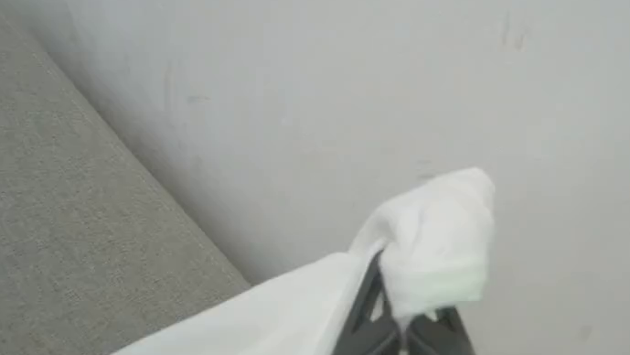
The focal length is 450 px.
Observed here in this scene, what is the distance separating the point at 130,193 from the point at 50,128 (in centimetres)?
6.8

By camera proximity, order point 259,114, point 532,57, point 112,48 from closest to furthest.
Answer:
point 532,57, point 259,114, point 112,48

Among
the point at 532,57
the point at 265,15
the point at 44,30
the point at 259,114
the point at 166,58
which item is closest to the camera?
the point at 532,57

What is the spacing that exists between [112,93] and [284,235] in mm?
241

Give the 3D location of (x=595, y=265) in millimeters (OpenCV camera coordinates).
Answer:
(151, 48, 219)

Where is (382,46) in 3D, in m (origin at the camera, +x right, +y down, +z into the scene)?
(0.039, -0.076, 0.263)

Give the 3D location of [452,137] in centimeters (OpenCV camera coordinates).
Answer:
(7.8, -2.3, 25.3)

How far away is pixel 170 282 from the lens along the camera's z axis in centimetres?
32.0

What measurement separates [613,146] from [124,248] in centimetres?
29.7

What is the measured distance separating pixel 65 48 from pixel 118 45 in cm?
11.1

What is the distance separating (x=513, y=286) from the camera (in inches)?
10.28

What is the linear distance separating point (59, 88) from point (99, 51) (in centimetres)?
8.9

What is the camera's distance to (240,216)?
43.8 centimetres

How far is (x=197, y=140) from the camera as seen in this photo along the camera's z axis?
1.425ft

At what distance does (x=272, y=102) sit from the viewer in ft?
1.14

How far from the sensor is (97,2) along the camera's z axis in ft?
1.49

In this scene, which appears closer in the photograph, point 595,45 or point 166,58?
point 595,45

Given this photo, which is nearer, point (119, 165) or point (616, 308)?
point (616, 308)

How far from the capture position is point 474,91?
234mm

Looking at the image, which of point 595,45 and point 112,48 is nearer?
point 595,45

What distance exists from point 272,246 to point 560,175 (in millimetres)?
272

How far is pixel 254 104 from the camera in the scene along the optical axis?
363mm

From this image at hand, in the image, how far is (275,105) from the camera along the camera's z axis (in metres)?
0.35
